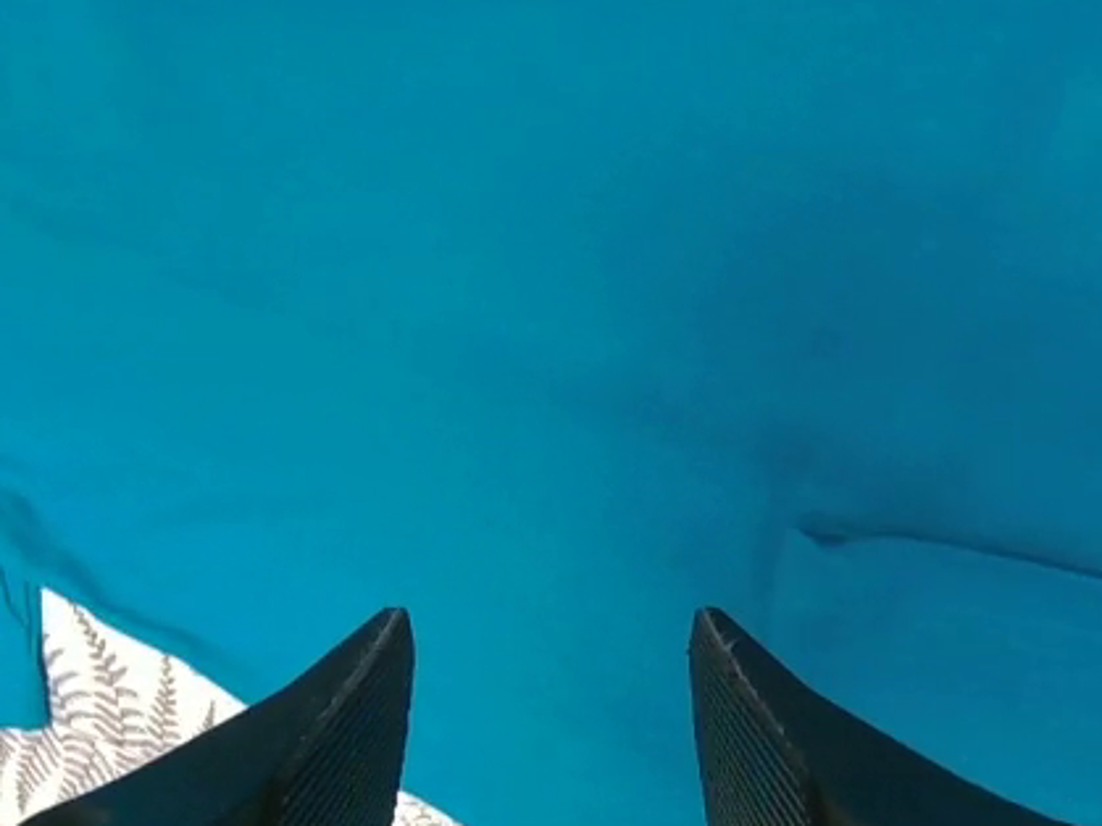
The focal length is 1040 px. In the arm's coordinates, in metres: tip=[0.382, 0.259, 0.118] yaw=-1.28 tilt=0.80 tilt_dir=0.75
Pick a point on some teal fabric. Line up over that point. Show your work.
Teal fabric: pixel (882, 274)
Going straight down, the gripper lands at: (741, 510)
Gap right in the picture ≈ 0.029 m
Gap up in the picture ≈ 0.053 m
Picture right, in the arm's axes = (cos(yaw), sin(yaw)) = (cos(-1.28), sin(-1.28)) = (0.287, -0.958)
Picture up, in the arm's axes = (-sin(yaw), cos(yaw)) = (0.958, 0.287)
Move = gap right × picture right + gap up × picture up = 0.029 × (0.287, -0.958) + 0.053 × (0.958, 0.287) = (0.059, -0.013) m
Goal = tip + move = (0.382, 0.259) + (0.059, -0.013) = (0.441, 0.246) m
Distance to move = √(0.059² + (-0.013)²) = 0.060 m
Lined up before the move (within 0.02 m)? 0.060 ≥ 0.02, so no
